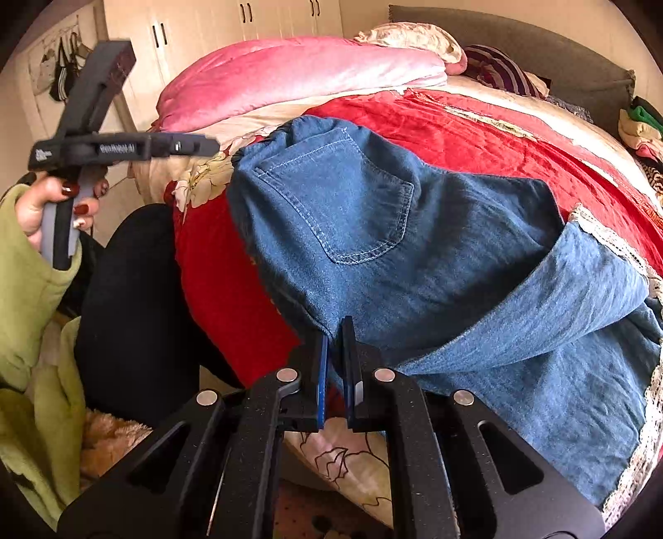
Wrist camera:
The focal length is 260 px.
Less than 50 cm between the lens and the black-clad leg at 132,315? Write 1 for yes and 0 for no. 1
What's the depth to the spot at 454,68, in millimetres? 1000 mm
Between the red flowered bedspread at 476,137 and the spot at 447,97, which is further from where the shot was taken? The spot at 447,97
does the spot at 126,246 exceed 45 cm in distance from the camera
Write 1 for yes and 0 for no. 0
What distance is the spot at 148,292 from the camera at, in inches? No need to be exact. 9 in
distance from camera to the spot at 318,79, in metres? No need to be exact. 0.59 m
